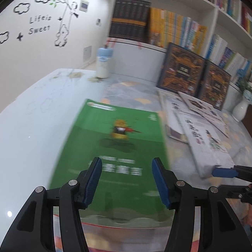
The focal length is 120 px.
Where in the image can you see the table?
(20,139)

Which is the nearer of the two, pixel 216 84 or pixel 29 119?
pixel 29 119

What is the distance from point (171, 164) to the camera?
0.740 feet

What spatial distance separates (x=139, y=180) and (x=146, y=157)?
0.04 m

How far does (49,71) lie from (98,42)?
7.505ft

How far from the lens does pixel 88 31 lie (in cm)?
210.3

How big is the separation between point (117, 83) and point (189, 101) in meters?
0.31

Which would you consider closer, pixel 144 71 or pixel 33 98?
pixel 33 98

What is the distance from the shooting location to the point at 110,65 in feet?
1.56

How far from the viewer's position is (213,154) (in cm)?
25.6

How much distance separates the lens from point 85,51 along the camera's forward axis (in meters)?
2.40

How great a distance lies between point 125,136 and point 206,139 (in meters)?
0.26

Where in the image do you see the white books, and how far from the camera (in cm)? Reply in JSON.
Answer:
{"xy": [200, 136], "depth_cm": 30.0}

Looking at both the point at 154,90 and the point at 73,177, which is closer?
the point at 73,177

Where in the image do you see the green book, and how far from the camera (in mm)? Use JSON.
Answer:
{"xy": [115, 147], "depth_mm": 180}

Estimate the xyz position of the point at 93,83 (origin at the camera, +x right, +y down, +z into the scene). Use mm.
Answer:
(-132, -173, 451)

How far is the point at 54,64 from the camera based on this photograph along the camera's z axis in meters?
1.48

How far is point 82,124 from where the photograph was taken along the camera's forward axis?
19.7cm

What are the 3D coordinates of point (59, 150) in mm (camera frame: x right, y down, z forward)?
(-134, 48, 208)

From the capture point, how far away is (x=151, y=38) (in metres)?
0.47
